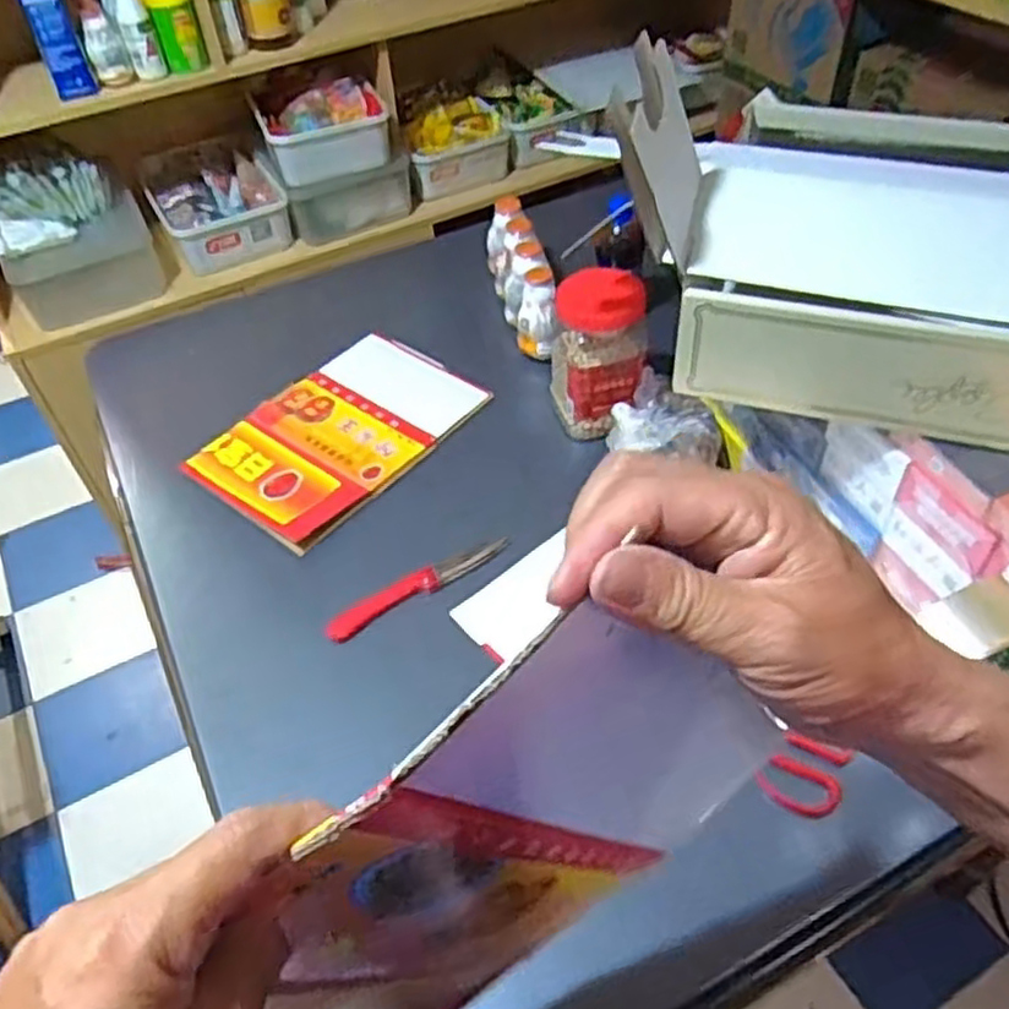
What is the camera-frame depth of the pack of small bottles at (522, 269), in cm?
109.3
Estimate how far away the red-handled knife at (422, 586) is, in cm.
83.0
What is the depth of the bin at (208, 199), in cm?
165.7
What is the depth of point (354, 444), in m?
0.99
